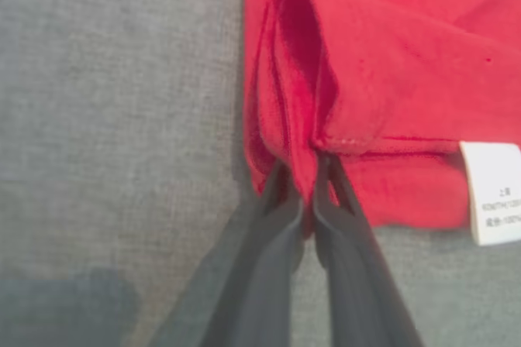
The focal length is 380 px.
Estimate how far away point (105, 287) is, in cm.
9.3
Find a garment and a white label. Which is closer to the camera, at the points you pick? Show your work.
Garment: pixel (480, 10), depth ≈ 16.2 cm
White label: pixel (504, 215), depth ≈ 12.4 cm
Compare the depths: 12.4 < 16.2
Closer: white label
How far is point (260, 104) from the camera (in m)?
0.104
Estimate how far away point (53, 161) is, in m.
0.091
